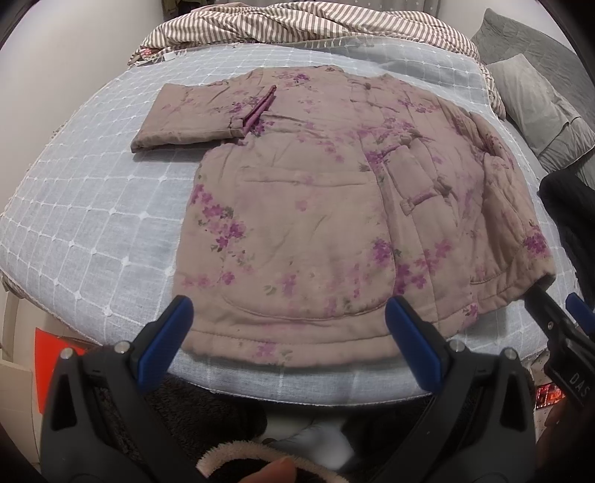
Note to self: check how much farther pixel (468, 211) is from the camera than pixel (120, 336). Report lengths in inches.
about 2.3 inches

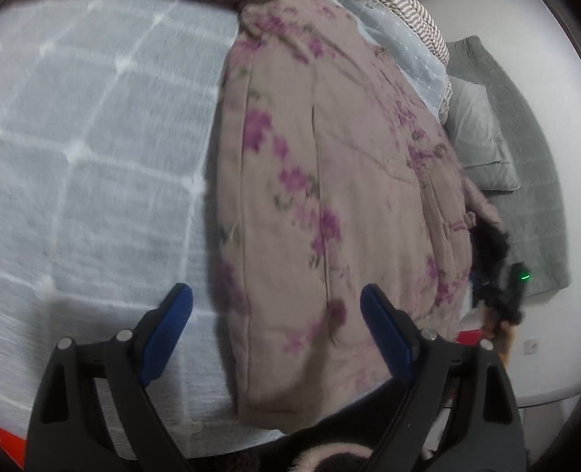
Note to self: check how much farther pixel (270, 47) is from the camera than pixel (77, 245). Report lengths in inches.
about 2.4 inches

